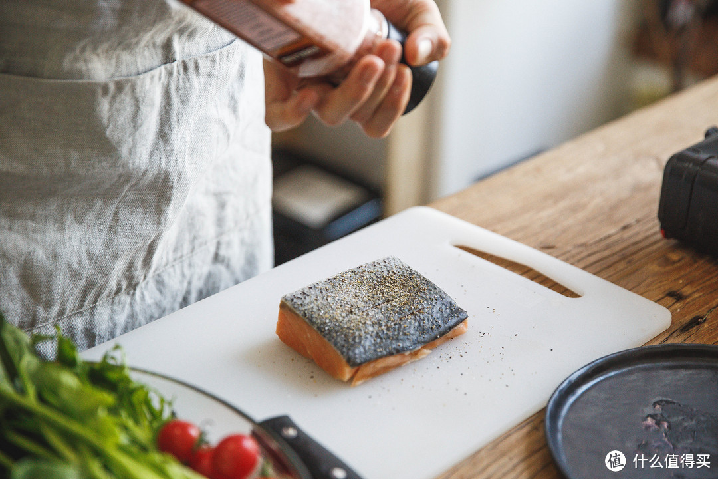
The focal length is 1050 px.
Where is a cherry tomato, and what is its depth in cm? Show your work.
Pixel: (178, 439)
Edge pixels: (158, 434), (195, 444)
Apparent span = √((195 - 158)² + (444 - 434)²) = 38 px
Real span ≈ 2.0 cm
Distance from the camera = focal length · real span / apparent span = 1050 · 2.0 / 38 = 55.3 cm
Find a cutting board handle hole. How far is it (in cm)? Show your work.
Pixel: (521, 271)
Edge pixels: (454, 245), (580, 297)
Apparent span = √((580 - 454)² + (297 - 245)²) = 136 px
Real span ≈ 10.4 cm
Distance from the camera = focal length · real span / apparent span = 1050 · 10.4 / 136 = 80.3 cm
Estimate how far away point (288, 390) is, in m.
0.663
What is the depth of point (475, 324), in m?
0.720
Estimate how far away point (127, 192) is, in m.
0.705
